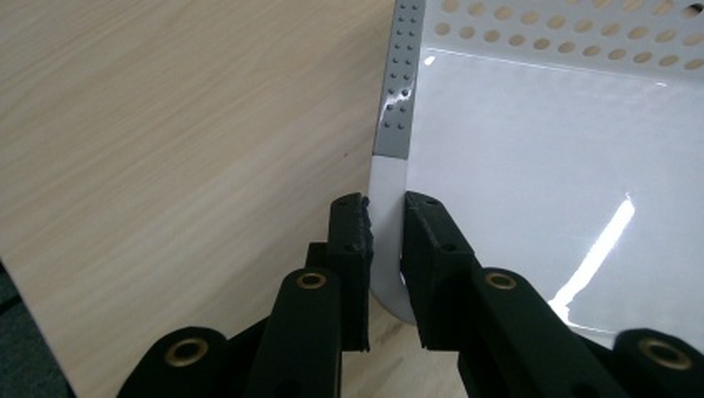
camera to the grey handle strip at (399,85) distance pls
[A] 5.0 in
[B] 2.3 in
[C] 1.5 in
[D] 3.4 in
A
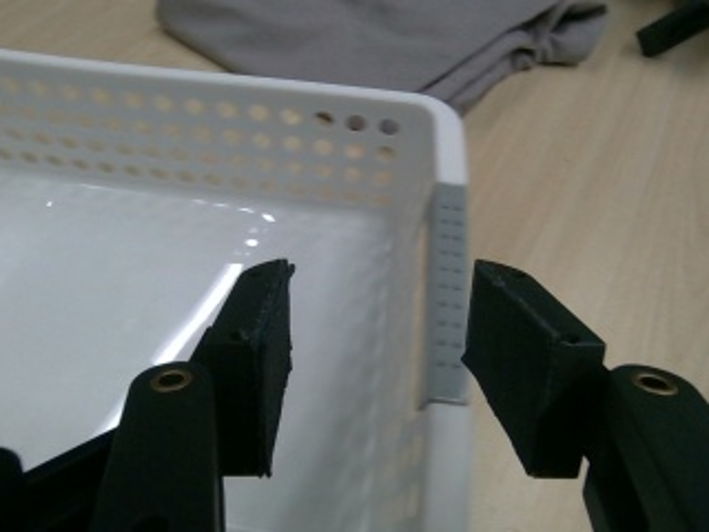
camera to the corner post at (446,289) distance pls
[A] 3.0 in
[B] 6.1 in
B
